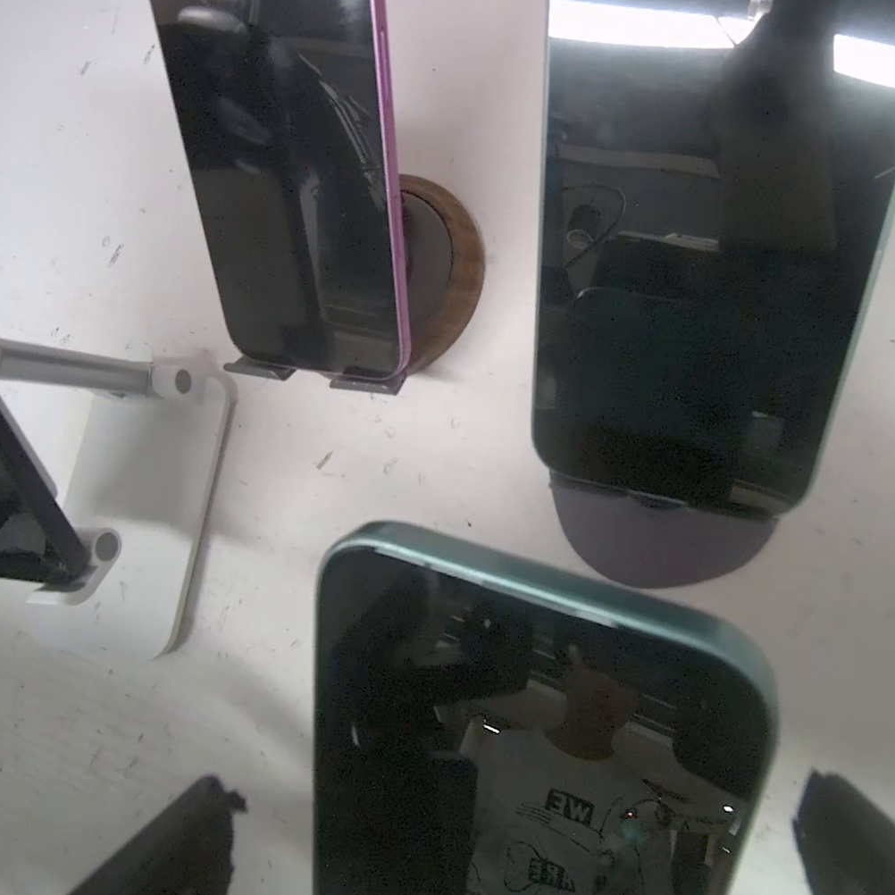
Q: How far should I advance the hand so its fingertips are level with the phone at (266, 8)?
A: 13.9cm.
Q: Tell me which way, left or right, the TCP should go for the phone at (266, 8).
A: Left.
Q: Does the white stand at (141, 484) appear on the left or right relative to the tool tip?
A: I'd say left.
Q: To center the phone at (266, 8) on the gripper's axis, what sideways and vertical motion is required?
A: The sideways and vertical offset from the gripper's axis to the phone at (266, 8) is 7.2cm to the left and 11.9cm up.
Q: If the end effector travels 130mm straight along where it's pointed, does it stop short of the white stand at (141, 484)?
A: Yes
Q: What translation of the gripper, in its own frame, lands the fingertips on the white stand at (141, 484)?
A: Move the gripper 16.1cm to the left, 3.2cm down and 15.9cm forward.
